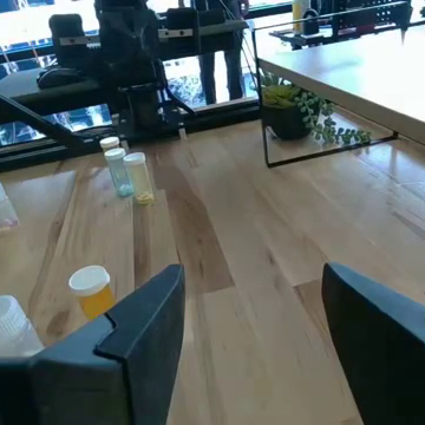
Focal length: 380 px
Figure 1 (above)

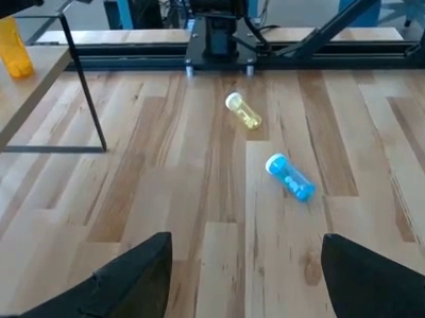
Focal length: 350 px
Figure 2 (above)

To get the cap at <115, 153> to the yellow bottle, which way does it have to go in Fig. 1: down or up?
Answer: down
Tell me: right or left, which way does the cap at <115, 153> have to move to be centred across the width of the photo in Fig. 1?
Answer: right
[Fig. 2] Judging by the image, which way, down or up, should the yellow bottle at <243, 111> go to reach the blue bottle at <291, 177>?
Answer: down
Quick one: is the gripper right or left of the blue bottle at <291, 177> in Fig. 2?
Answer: left
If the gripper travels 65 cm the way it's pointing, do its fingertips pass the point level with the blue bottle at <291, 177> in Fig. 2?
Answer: yes
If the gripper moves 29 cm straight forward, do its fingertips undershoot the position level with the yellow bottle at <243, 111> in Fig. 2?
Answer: yes
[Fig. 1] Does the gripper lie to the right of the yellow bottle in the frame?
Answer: yes
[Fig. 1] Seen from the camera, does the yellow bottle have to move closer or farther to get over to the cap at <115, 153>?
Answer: farther
